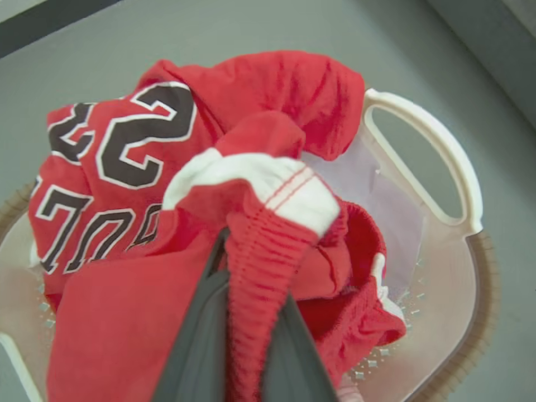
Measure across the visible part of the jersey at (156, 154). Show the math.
Physical span: about 21.5 cm
Edges: (31, 223), (332, 59)
Span in the image = sqrt((332 - 31)^2 + (223 - 59)^2) = 343 px
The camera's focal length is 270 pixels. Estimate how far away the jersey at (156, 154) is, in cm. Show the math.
Depth = focal length * physical span / span in the image = 270 * 21.5 / 343 = 16.9 cm
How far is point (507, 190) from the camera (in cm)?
32.8
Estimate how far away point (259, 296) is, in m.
0.068
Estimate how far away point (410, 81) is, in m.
0.362
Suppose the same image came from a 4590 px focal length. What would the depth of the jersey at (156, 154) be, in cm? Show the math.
Depth = focal length * physical span / span in the image = 4590 * 21.5 / 343 = 287.7 cm
